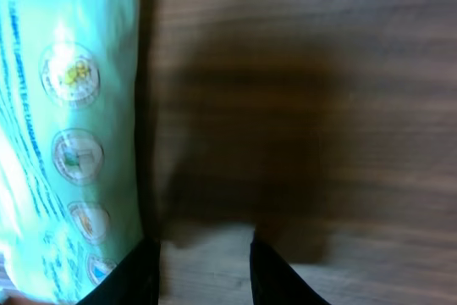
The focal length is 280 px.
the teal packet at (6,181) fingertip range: 7.5 centimetres
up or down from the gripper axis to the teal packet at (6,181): up
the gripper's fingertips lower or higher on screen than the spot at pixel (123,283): higher
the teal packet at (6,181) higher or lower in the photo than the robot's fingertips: higher
